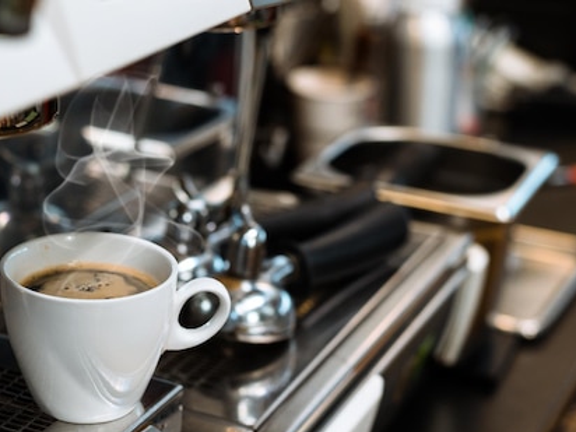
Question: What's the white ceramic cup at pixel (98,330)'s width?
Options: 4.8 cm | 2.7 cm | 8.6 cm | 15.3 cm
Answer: 8.6 cm

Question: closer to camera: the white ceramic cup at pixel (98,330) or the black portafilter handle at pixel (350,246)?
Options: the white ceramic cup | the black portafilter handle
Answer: the white ceramic cup

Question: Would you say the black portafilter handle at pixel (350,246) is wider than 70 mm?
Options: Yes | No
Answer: No

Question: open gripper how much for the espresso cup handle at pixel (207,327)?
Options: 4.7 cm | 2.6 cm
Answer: 2.6 cm

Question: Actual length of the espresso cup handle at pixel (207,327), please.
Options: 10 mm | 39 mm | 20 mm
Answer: 39 mm

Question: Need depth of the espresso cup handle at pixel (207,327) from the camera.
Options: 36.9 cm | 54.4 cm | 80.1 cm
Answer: 80.1 cm

